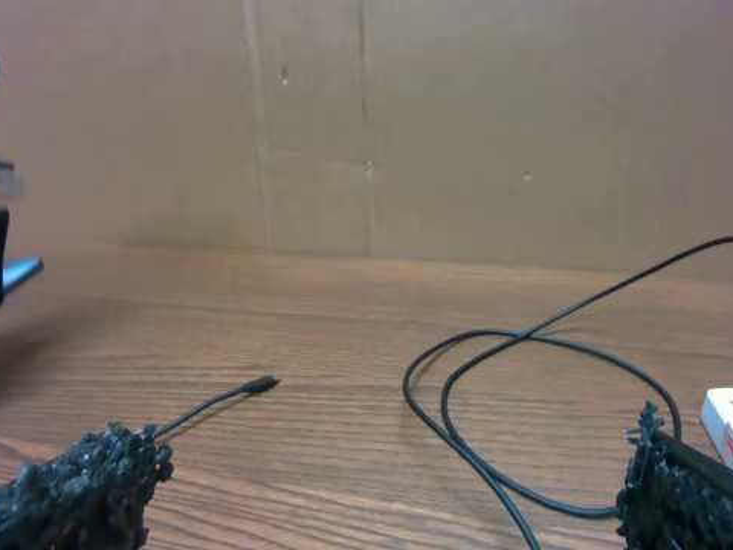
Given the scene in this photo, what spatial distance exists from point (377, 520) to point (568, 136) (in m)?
0.451

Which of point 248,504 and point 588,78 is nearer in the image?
point 248,504

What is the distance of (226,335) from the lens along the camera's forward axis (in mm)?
502

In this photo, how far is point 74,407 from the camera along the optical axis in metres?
0.413

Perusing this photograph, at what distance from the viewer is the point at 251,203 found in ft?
2.238

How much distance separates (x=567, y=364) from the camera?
16.74 inches

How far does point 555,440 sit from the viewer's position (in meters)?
0.344

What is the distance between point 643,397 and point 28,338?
57.9 cm

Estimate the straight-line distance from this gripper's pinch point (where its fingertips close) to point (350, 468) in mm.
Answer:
260

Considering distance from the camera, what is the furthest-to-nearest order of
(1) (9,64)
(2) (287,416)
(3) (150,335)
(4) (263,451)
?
(1) (9,64), (3) (150,335), (2) (287,416), (4) (263,451)

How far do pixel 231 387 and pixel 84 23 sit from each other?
52.9 cm

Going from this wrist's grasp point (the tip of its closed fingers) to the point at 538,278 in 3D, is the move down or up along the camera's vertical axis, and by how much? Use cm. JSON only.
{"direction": "up", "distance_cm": 3.0}

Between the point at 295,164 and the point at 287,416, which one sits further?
the point at 295,164

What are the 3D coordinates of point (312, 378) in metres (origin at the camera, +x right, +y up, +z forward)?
(-0.046, -0.088, 0.429)

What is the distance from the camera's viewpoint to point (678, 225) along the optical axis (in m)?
0.550

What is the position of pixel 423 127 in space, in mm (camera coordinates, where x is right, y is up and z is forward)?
(68, 175, 584)

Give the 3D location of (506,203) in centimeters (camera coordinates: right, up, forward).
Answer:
(17.0, 8.6, 59.3)

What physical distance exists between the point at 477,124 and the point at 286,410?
0.381 meters

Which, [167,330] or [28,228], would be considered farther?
[28,228]

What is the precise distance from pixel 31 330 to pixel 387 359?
1.236ft

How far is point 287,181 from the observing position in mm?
656

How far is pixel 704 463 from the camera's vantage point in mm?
74

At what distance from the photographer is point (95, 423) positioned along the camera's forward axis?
1.287 feet

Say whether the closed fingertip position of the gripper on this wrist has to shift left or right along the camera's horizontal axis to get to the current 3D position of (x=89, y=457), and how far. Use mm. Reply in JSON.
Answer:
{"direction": "left", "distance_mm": 48}

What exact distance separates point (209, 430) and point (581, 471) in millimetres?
266

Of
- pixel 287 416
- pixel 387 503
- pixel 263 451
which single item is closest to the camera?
pixel 387 503

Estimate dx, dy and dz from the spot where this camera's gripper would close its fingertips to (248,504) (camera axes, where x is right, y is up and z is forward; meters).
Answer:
(-0.079, -0.110, 0.220)
